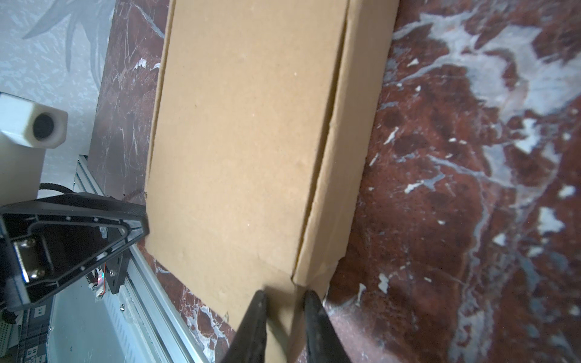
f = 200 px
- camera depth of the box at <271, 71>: 9 centimetres
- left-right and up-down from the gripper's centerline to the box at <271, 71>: left by 0 centimetres, up by 9 centimetres
